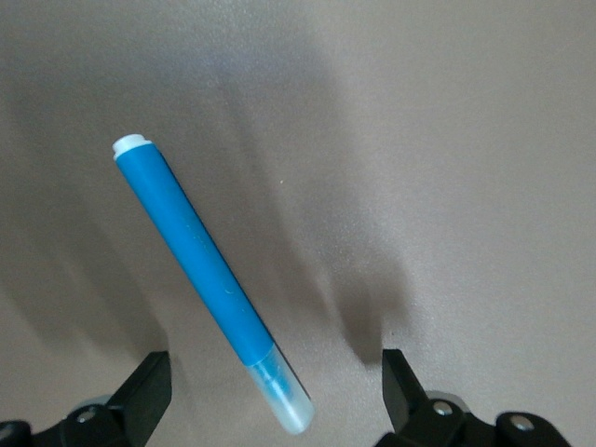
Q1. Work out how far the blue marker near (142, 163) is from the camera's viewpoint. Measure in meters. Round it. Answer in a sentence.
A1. In this image, the depth of the blue marker near (142, 163) is roughly 0.13 m.

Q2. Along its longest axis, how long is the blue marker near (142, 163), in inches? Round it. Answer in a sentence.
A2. The object referred to as the blue marker near (142, 163) is roughly 5 in long.

